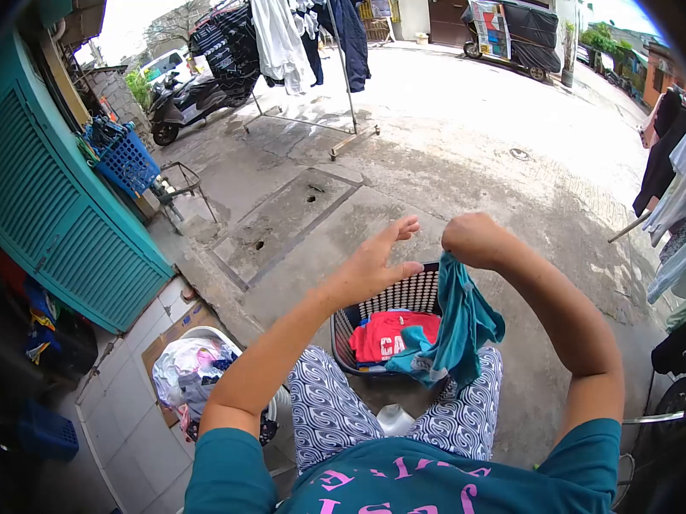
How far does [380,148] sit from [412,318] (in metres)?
1.508

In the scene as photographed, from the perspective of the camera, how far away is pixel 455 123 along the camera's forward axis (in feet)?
7.044

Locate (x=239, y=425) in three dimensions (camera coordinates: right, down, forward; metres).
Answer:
(-0.114, 0.189, 0.236)

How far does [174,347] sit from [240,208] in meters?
1.250

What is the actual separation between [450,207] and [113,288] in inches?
81.42

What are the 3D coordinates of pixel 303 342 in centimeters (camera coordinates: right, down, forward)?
(-4.6, 10.0, 29.7)

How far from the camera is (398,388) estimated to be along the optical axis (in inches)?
36.55

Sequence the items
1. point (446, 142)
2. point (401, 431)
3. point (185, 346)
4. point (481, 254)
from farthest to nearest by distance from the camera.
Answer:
1. point (446, 142)
2. point (185, 346)
3. point (401, 431)
4. point (481, 254)

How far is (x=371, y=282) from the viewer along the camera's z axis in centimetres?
29.8

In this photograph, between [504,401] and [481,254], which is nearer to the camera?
[481,254]

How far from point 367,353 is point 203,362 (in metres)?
0.554

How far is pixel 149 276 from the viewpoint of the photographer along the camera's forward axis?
1261 mm

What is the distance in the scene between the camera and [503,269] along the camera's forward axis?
0.246 m

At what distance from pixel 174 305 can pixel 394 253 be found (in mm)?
1280

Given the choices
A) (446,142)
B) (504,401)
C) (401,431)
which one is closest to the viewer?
(401,431)

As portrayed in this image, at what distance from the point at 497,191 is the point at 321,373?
1668mm

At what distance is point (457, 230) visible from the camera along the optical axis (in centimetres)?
29.8

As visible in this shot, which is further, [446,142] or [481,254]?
[446,142]

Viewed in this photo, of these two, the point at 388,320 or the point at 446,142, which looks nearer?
the point at 388,320

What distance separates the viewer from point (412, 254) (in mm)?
1338

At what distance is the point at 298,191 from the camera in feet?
5.781

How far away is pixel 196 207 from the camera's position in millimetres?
1810

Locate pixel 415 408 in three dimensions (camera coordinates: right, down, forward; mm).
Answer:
(276, 561, 841)
